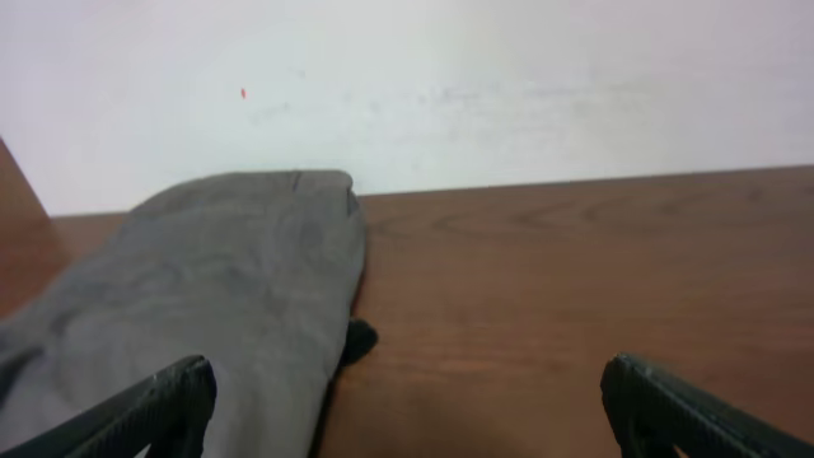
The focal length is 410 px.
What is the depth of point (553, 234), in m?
0.523
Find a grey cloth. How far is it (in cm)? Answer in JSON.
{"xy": [219, 280], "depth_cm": 38.8}
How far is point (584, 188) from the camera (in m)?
0.622
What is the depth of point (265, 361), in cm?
32.4
